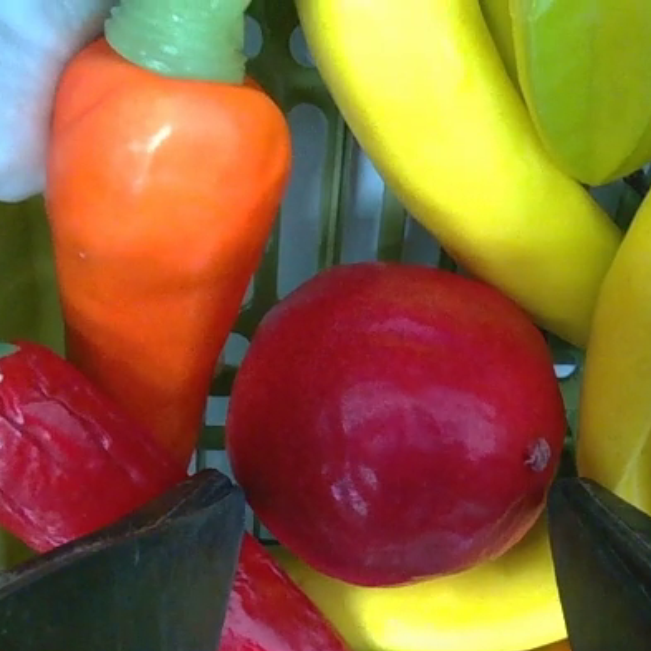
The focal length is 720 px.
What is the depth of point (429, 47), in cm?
12.7
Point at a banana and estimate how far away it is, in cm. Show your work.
Pixel: (428, 100)
Edge pixels: (399, 198), (529, 118)
Apparent size = √((529 - 399)² + (198 - 118)²) = 153 px
Physical size ≈ 2.9 cm
Distance from the camera = focal length · physical size / apparent size = 720 · 2.9 / 153 = 13.6 cm
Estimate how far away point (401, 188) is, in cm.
14.3
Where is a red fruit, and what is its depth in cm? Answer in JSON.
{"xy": [398, 418], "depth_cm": 13.0}
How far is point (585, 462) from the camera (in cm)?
14.8
